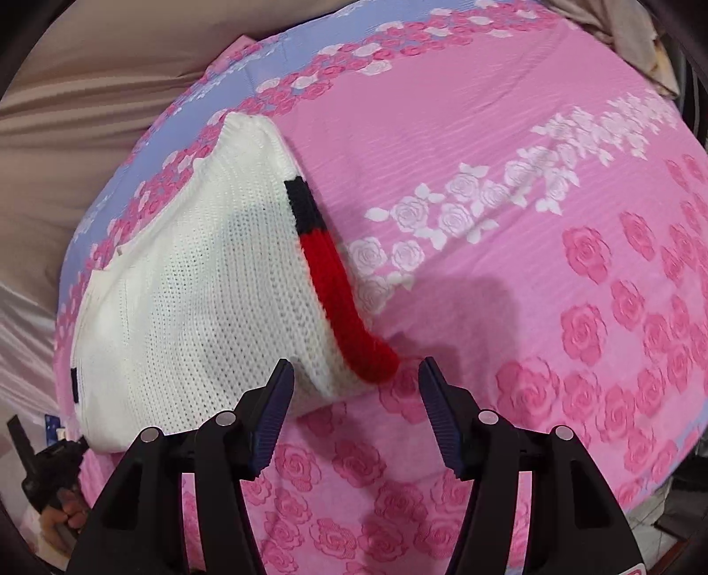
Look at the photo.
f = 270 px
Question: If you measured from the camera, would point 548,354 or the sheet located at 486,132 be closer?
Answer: Point 548,354

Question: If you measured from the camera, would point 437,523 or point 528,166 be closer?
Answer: Point 437,523

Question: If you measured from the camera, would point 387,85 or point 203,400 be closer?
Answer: Point 203,400

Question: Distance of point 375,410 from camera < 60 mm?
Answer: No

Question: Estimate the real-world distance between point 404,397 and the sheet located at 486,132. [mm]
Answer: Approx. 188 mm

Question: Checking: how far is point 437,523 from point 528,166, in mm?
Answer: Approx. 229 mm

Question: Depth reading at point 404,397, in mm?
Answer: Approx. 137 mm

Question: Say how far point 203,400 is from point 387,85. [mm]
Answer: Approx. 298 mm

